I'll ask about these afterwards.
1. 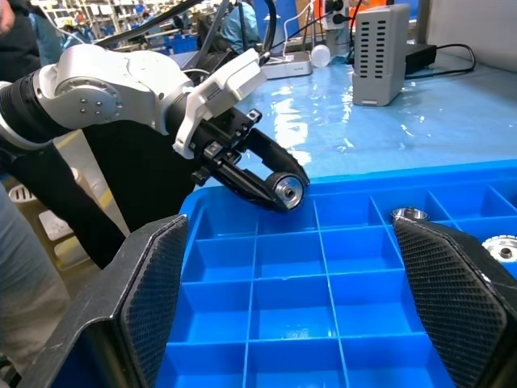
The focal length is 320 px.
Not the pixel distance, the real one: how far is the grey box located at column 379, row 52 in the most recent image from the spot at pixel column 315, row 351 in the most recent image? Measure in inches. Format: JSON {"result_in": 22.5}
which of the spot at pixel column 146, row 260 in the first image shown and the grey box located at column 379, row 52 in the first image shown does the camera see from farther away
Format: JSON {"result": "grey box located at column 379, row 52 in the first image shown"}
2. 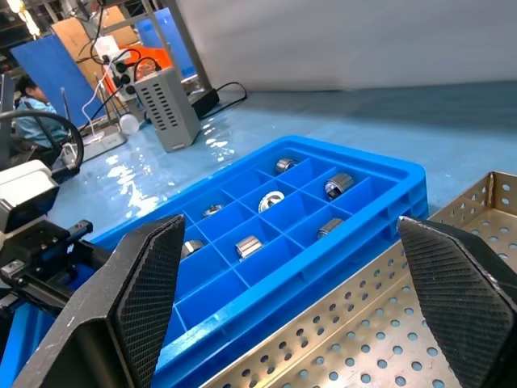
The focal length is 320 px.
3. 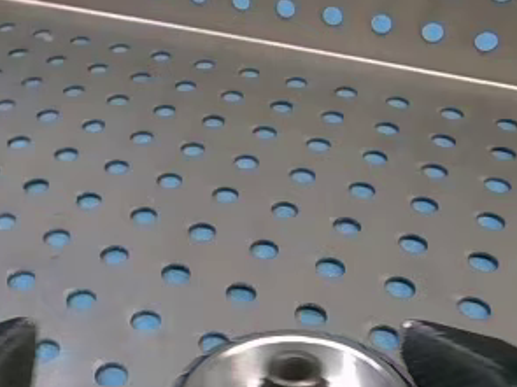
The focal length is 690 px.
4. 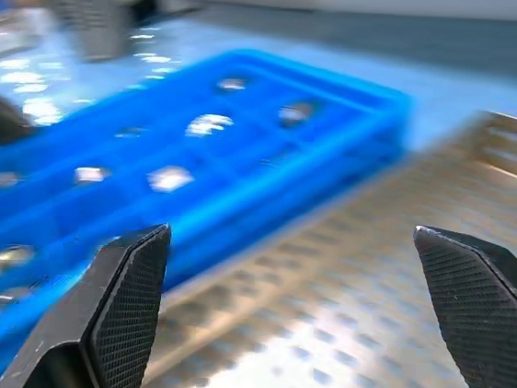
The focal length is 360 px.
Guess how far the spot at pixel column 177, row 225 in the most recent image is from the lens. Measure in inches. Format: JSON {"result_in": 6.8}
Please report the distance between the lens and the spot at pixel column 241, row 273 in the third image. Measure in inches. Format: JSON {"result_in": 5.9}
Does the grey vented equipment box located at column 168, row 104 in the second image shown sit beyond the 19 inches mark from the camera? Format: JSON {"result": true}
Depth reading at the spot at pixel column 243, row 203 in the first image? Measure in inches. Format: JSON {"result_in": 12.4}
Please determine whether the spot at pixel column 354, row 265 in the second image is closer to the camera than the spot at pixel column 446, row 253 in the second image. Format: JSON {"result": false}
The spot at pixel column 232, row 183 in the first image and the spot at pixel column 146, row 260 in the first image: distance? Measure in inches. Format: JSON {"result_in": 8.1}
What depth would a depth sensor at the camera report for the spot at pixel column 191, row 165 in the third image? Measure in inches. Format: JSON {"result_in": 7.0}
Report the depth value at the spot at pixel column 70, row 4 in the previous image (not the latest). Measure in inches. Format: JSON {"result_in": 9.7}
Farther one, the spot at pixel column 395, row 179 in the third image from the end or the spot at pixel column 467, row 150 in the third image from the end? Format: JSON {"result": "spot at pixel column 467, row 150 in the third image from the end"}
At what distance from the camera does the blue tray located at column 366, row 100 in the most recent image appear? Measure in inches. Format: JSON {"result_in": 9.8}
